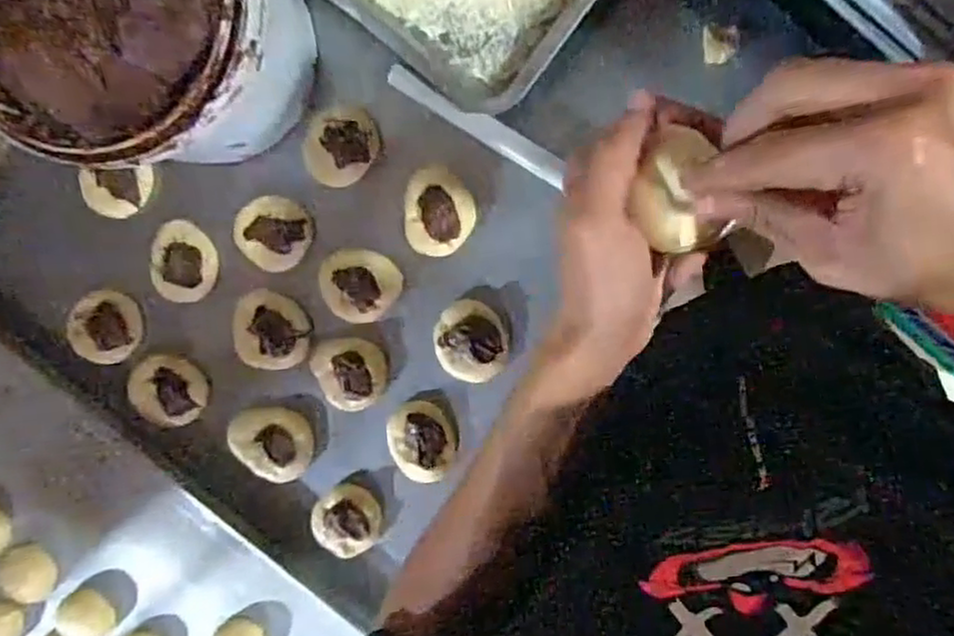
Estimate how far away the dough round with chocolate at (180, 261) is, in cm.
63.8
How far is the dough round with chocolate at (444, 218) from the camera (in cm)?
61.0
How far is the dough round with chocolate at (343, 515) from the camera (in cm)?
66.2
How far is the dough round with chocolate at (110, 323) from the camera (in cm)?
65.5
